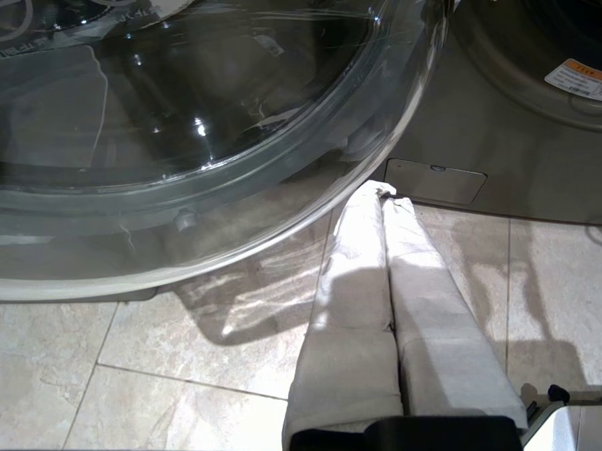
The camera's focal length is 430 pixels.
(1) What's the distance to the surface at x=524, y=142 from the camera position?
Solution: 0.585 meters
(2) What depth does the camera see the surface at x=53, y=323 at?
Solution: 0.803 meters
(3) How far away does the surface at x=583, y=335 sit from the point where this was shot?
Solution: 0.700 meters
(4) In this photo, does the surface at x=460, y=33 lie less than 0.3 meters from the point the shot was taken from? Answer yes or no.
Solution: no
(5) Measure how far the surface at x=571, y=101 and the surface at x=53, y=323 are from each other.
Solution: 0.892 meters
